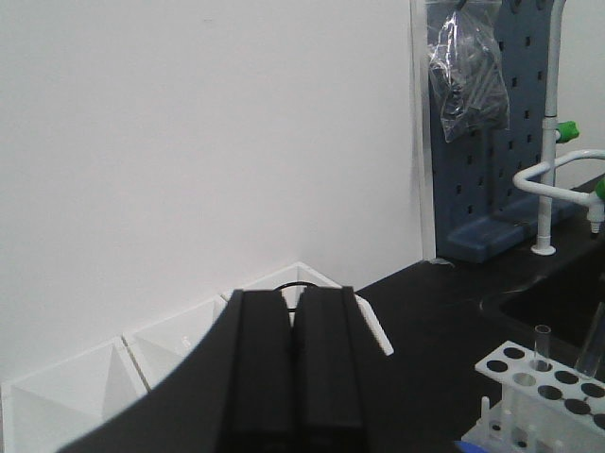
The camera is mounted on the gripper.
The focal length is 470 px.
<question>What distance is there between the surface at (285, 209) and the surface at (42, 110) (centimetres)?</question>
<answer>38.8 centimetres</answer>
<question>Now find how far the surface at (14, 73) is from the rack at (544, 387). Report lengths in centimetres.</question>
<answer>68.9 centimetres</answer>
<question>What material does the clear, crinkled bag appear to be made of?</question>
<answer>The bag appears to be made of thin, transparent plastic.</answer>
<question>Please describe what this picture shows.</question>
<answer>The picture shows a dark gripper in front of a black work surface with open white bins, a white block with round holes, a blue perforated panel and a clear bag, against a plain pale wall.</answer>
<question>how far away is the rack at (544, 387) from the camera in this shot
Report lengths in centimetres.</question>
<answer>50.1 centimetres</answer>
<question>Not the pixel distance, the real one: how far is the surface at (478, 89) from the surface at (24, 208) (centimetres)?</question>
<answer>76.1 centimetres</answer>
